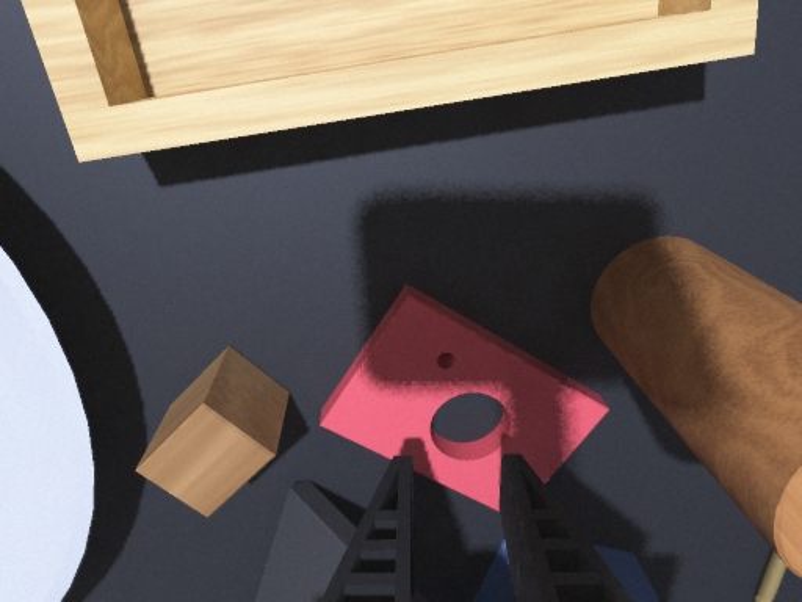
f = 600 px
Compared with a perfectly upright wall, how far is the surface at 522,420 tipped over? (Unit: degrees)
90

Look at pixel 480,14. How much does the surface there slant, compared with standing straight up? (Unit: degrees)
90

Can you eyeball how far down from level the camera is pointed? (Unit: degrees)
67

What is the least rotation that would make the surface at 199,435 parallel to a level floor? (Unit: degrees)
0

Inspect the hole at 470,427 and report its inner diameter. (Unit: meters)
0.023

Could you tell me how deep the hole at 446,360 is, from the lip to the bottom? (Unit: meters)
0.006

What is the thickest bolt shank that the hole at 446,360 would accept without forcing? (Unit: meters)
0.005

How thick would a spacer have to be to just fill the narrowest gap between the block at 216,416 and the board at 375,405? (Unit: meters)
0.011

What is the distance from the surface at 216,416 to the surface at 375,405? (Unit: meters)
0.044

